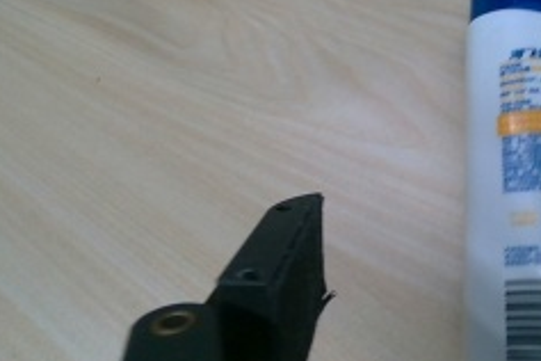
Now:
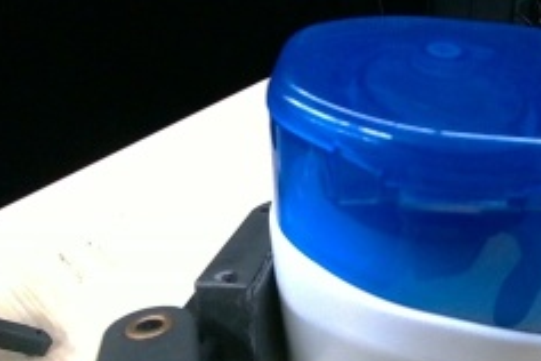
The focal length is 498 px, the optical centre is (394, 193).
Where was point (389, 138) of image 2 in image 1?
moved
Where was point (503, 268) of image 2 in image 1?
moved
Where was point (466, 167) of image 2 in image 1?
moved
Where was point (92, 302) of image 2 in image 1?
out of view
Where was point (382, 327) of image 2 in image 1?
moved
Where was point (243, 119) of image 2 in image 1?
out of view
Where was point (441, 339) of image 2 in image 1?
moved
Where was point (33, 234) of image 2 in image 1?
out of view
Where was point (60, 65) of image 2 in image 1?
out of view
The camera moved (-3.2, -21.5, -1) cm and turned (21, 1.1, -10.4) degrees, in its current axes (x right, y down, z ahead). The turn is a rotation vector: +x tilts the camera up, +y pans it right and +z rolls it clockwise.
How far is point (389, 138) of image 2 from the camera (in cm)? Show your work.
In image 1: it moved, so can't triangulate
Depth by eye: about 5.7 cm
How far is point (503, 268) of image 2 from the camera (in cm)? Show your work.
In image 1: it moved, so can't triangulate
Depth by eye: about 6.2 cm
